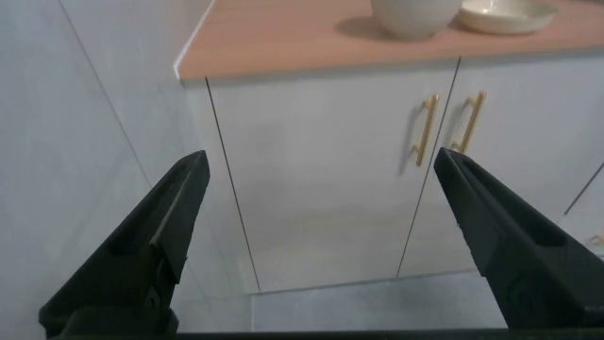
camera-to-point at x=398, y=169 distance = 55 cm
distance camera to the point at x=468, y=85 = 45 cm
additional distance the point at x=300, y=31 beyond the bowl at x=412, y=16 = 8 cm
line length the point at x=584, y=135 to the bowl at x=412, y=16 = 40 cm
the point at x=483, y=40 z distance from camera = 45 cm
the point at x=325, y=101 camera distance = 44 cm
